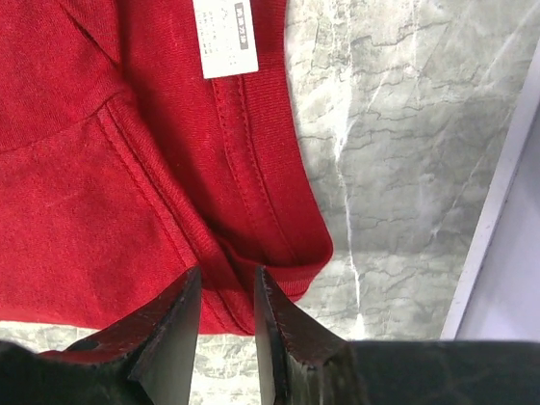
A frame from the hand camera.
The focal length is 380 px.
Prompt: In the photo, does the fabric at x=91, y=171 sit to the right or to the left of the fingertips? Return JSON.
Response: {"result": "left"}

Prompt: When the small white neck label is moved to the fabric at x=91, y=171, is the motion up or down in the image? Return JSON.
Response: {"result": "down"}

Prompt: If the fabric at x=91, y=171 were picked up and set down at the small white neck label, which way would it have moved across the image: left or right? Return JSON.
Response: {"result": "right"}

